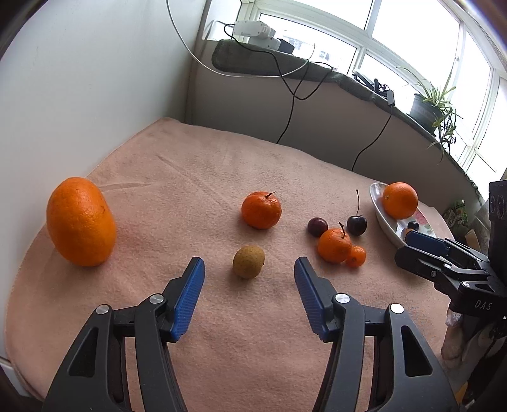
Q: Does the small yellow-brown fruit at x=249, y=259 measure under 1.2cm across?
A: no
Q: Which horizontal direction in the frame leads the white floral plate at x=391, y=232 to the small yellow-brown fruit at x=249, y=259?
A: left
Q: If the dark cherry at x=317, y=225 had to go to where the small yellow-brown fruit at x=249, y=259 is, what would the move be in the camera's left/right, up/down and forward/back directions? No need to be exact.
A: 8cm to the left, 2cm down and 6cm back
